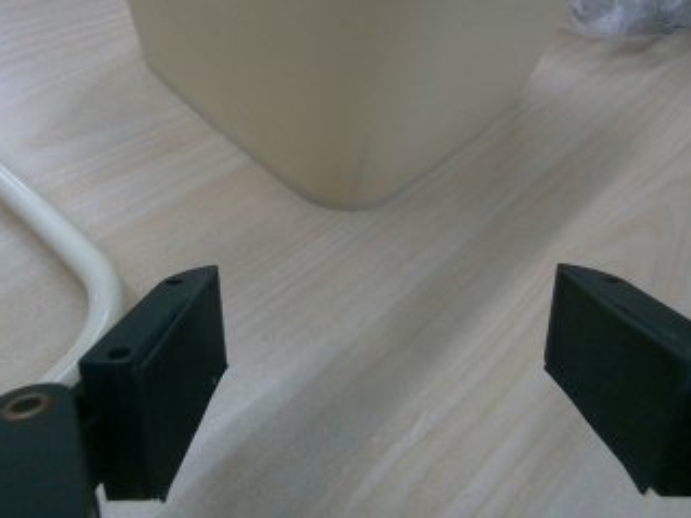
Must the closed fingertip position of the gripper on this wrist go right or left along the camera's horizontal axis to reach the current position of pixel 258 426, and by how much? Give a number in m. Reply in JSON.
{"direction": "left", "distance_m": 0.035}

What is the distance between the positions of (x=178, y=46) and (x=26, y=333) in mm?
114

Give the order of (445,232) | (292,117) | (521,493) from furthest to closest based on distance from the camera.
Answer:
(445,232)
(292,117)
(521,493)

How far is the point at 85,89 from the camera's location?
0.635 ft

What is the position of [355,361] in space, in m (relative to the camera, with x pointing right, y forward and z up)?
(0.003, 0.143, -0.031)

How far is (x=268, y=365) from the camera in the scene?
0.14m

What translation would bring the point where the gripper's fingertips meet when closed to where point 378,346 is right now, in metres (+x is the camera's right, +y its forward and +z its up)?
(0.000, 0.033, -0.020)

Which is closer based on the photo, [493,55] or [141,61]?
[493,55]

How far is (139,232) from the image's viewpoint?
0.519 feet

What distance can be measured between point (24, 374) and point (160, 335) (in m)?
0.08

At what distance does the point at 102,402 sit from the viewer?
6.5 centimetres

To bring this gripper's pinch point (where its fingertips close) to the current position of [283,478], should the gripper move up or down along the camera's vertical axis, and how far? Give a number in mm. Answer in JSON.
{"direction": "down", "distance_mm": 50}

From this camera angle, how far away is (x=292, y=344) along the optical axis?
143 millimetres

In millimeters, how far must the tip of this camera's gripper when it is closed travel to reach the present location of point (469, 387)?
51

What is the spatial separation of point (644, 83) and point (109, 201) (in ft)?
0.90

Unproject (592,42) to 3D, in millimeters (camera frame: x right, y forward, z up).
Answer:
(146, 273, 128)

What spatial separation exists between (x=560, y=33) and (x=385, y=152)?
193mm

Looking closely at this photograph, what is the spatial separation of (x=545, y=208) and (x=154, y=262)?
150 mm

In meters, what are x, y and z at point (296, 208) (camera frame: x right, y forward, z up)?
(-0.018, 0.173, 0.019)

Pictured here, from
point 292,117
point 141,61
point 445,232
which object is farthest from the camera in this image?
point 141,61

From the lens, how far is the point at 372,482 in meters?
0.12

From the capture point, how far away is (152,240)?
157 mm

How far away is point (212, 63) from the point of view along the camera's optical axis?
0.17 m

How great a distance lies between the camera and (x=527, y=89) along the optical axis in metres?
0.23

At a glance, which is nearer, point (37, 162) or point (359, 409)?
point (359, 409)

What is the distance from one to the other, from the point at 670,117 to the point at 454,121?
14.3cm

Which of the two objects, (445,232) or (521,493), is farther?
(445,232)
